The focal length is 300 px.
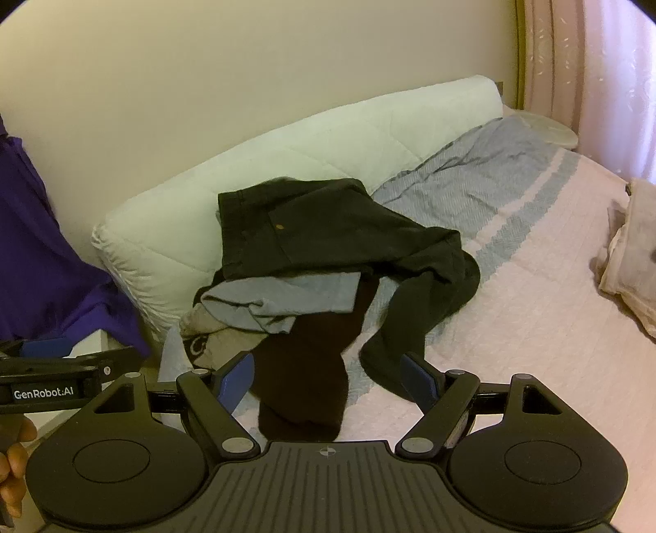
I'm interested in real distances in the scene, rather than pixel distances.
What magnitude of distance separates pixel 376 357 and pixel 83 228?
70.7 centimetres

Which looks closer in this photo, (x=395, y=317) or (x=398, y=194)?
(x=395, y=317)

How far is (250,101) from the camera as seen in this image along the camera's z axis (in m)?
0.594

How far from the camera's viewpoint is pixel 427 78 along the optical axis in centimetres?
75.7

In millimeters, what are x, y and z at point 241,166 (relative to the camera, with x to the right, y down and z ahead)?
(-180, -265, 626)

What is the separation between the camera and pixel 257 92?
23.12 inches

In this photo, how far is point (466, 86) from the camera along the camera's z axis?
751 millimetres

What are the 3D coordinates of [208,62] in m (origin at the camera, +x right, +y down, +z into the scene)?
(-0.244, -0.478, 0.485)

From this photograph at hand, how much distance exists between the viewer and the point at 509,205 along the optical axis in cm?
62.9

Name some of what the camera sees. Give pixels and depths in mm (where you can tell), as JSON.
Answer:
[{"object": "bed", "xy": [533, 328], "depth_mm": 429}, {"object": "folded pinkish cloth", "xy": [632, 263]}, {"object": "white quilted bolster", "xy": [172, 230], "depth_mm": 589}]

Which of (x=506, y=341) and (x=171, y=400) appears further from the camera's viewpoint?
(x=506, y=341)

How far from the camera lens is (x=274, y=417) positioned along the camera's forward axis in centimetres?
43.0

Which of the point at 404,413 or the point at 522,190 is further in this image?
the point at 522,190

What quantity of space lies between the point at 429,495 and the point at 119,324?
0.724 meters

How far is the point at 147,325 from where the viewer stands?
26.02 inches

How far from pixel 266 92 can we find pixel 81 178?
1.558 feet

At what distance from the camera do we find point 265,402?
443 millimetres

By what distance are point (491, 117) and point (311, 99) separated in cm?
61.4
